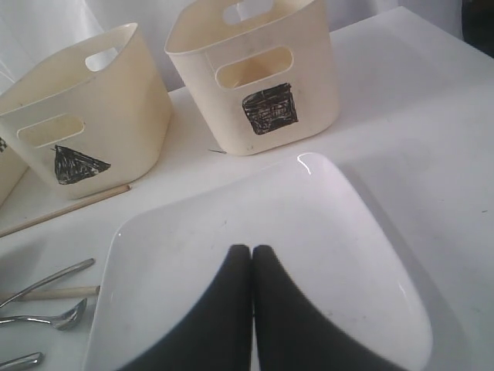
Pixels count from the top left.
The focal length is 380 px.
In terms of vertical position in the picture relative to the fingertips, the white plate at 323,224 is further up.
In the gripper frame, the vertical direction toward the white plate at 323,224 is down.
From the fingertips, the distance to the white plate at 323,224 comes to 231 millimetres.
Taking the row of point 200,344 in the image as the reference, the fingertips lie above it.
